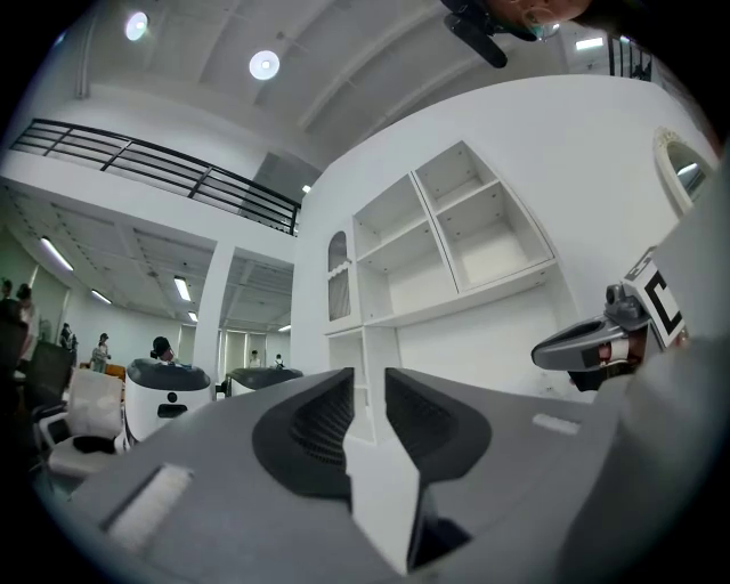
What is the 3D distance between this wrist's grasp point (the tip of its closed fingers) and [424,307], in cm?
47.0

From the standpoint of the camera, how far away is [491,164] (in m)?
0.443

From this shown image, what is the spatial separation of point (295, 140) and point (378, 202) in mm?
3798

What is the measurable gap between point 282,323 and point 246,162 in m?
4.426

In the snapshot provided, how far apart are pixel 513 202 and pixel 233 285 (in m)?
3.533

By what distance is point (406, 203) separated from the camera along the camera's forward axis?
2.887 ft

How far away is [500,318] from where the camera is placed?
56.6 cm

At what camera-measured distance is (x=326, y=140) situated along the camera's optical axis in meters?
3.428

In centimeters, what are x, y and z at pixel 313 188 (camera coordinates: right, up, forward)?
(-83.7, 152.8, 234.1)

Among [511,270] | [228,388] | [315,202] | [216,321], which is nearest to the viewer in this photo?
[511,270]

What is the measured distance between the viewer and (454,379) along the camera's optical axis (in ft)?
2.071

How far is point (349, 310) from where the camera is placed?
0.779 m

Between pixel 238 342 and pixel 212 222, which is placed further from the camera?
pixel 238 342

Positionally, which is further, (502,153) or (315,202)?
(315,202)

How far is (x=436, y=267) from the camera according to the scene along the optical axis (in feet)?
2.605

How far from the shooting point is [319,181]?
7.249ft

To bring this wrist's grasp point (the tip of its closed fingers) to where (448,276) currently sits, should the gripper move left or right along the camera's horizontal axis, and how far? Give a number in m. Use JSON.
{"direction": "right", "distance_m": 0.245}

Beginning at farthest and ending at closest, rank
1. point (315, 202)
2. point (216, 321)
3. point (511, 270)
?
point (315, 202), point (216, 321), point (511, 270)

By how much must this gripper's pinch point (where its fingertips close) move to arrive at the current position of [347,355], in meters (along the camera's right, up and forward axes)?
(-0.121, -0.316, 0.797)

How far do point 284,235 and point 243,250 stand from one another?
0.594m

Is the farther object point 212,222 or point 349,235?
point 212,222

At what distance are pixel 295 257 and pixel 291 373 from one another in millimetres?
1510

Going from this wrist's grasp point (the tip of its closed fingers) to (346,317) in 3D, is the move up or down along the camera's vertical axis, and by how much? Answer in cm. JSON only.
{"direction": "down", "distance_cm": 8.1}

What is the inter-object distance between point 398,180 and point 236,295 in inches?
140.15

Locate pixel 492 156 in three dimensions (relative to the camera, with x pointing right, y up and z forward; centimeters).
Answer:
(65.8, 70.0, 65.4)

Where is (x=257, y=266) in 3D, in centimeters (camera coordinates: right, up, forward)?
(-157.2, 31.7, 218.3)

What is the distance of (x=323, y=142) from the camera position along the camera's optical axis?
344.1cm
